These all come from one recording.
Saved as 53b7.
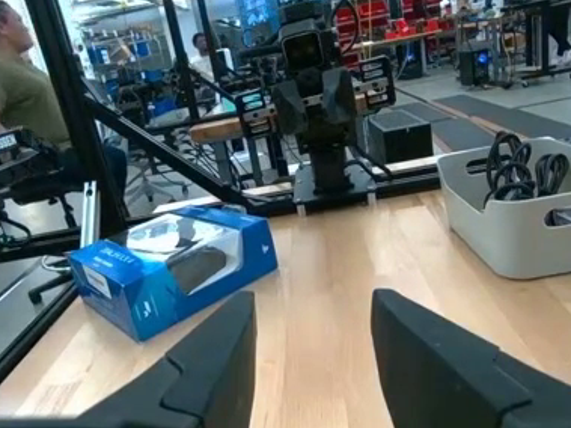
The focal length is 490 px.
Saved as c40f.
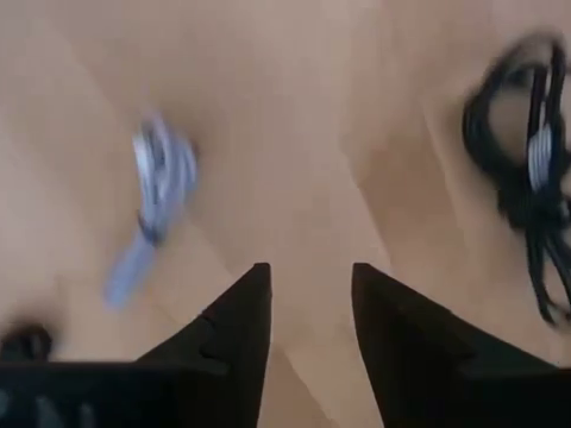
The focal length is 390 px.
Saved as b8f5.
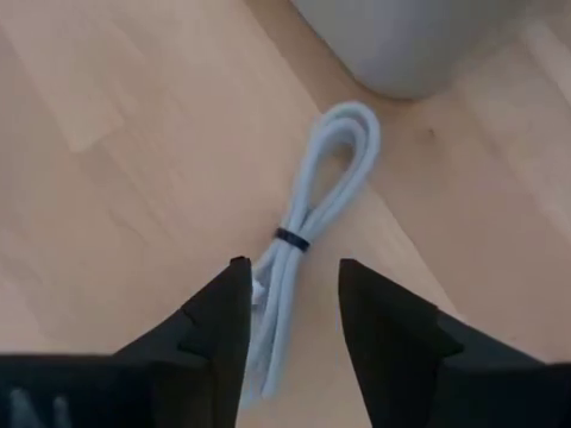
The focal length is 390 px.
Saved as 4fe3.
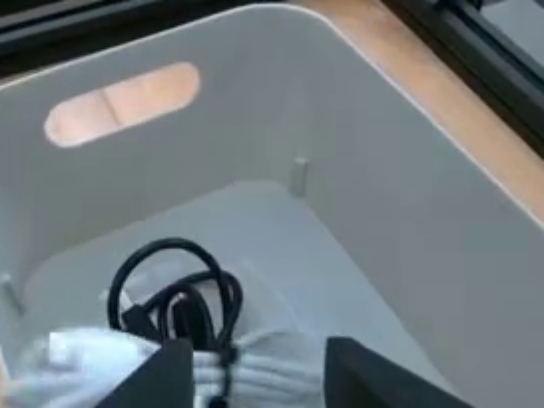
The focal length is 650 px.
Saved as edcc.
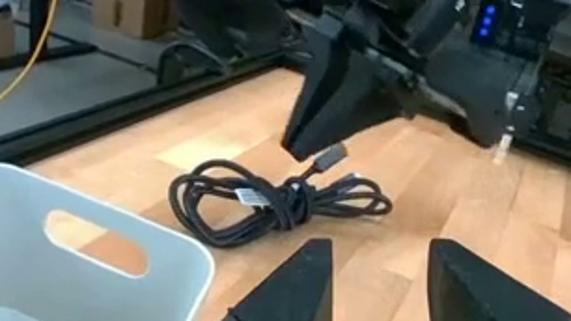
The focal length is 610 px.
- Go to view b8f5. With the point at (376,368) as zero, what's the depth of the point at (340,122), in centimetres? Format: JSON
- {"result_cm": 5.9}
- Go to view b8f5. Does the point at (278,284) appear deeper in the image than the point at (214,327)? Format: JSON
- {"result": true}
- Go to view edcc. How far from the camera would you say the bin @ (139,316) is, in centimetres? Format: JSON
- {"result_cm": 29.8}
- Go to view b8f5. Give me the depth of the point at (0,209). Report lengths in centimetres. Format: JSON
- {"result_cm": 14.7}
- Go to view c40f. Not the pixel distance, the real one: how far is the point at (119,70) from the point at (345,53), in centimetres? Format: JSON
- {"result_cm": 11.1}
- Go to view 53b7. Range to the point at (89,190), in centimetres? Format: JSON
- {"result_cm": 75.8}
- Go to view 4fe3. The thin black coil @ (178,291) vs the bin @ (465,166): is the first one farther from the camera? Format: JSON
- {"result": true}
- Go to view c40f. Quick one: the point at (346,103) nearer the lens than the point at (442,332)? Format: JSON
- {"result": false}
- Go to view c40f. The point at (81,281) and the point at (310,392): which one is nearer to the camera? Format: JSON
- {"result": "point at (81,281)"}
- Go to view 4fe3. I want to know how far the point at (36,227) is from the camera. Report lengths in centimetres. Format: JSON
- {"result_cm": 22.9}
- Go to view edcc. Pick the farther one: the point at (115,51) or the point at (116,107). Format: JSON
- {"result": "point at (115,51)"}
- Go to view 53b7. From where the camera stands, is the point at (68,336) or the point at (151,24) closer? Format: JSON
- {"result": "point at (68,336)"}
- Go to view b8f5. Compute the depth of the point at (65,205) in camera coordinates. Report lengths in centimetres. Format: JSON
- {"result_cm": 14.8}
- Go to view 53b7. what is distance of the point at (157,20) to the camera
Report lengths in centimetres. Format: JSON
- {"result_cm": 393.5}
